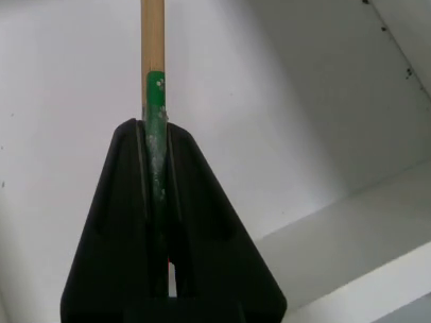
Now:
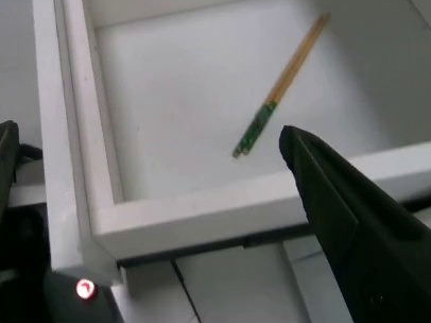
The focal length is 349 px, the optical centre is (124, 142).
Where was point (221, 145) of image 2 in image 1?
hidden
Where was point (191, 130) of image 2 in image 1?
[80, 168]
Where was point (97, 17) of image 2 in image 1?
out of view
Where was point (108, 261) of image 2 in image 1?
out of view
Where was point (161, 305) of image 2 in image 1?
out of view
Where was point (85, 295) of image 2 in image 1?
out of view
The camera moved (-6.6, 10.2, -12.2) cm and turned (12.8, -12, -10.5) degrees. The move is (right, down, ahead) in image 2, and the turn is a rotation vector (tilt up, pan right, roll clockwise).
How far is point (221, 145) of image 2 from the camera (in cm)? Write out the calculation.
Same point in image 1: hidden, so can't triangulate
Depth by eye ≈ 40.4 cm
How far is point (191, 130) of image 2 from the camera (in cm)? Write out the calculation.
Same point in image 1: (80, 168)
Lens distortion: small
Without the rotation = (80, 168) rotated by (-12.8, 12, 10.5) degrees = (141, 246)
Disparity in y = 246 − 130 = 116 px
Pixels from centre = 246 − 142 = 104 px
Depth = (focal length × move down − pixels from centre × move ahead) / disparity = (349 × 10.2 − 104 × (-12.2)) / 116 = (3559.8 − (-1268.8)) / 116 = 4828.6 / 116 = 41.6 cm
